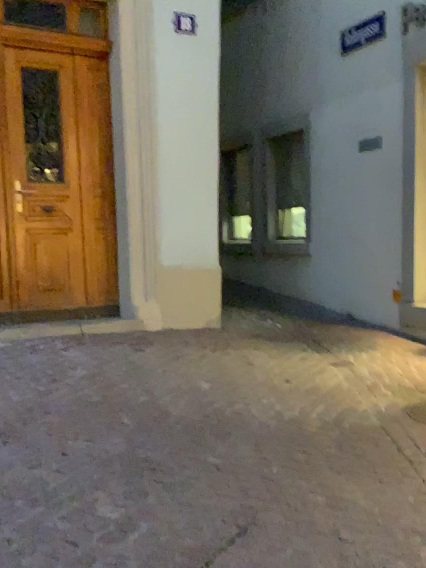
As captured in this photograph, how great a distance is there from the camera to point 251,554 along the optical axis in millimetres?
2663

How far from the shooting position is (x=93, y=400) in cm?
427

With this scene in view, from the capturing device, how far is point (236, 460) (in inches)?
140

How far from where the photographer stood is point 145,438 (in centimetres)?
376

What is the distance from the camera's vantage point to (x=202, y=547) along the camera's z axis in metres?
2.70

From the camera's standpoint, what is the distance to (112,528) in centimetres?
280

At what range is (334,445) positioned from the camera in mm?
3830
